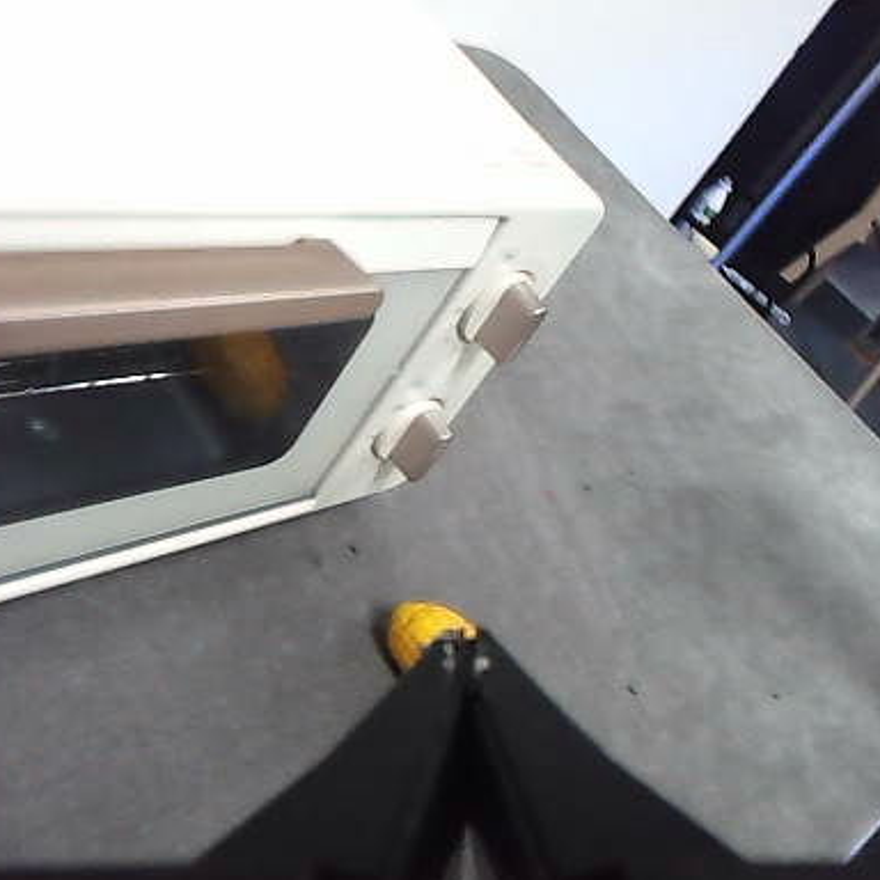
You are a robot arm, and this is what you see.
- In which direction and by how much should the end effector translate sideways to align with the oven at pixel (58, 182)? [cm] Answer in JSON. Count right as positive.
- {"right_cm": -9.3}
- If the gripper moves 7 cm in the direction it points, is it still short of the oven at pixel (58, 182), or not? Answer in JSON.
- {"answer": true}
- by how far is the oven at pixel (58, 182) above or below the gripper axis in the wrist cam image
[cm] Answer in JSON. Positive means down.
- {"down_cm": -4.6}
